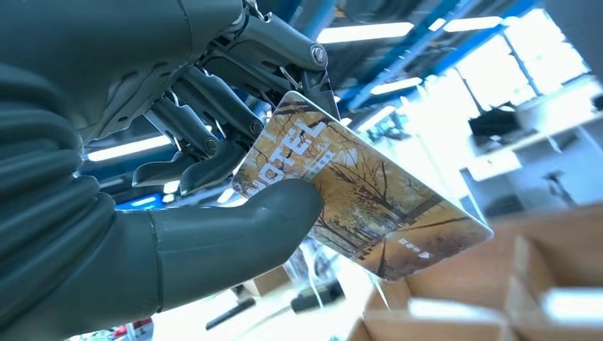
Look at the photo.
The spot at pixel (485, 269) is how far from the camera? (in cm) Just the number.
16.4

